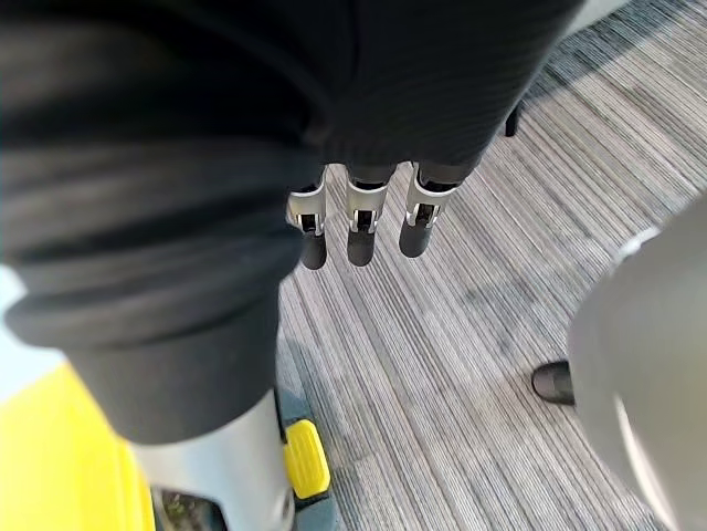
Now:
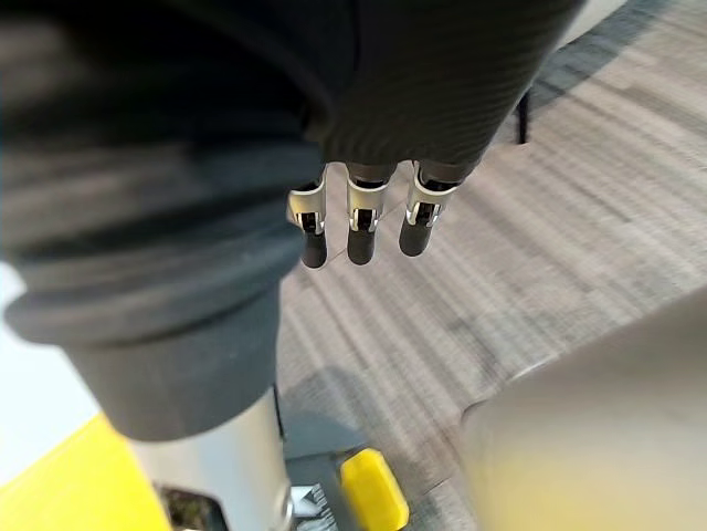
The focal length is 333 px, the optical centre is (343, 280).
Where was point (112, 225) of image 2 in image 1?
on the gripper
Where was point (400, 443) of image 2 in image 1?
[339, 416]
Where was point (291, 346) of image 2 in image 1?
hidden
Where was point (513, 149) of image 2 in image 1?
[500, 141]
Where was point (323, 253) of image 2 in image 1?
on the gripper
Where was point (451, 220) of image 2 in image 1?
hidden
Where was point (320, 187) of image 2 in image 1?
on the gripper
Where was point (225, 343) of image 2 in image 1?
on the gripper
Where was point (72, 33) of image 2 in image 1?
on the gripper
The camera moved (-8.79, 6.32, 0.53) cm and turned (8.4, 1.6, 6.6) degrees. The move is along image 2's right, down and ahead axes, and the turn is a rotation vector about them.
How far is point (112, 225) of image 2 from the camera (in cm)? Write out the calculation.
In image 1: it moves with the camera, so can't triangulate
Estimated depth ≈ 4.5 cm
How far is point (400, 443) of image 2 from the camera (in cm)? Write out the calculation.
In image 1: (339, 416)
Lens distortion: small
With the camera's turn undone = (339, 416) rotated by (-8.4, -1.6, -6.6) degrees = (349, 477)
Disparity in x = 349 − 400 = -51 px
Pixels from centre = 349 − 343 = 6 px
Depth = (focal length × move right − pixels from centre × move ahead) / disparity = (333 × (-8.79) − 6 × 0.53) / (-51) = (-2927.07 − 3.18) / (-51) = -2930.25 / (-51) = 57.5 cm
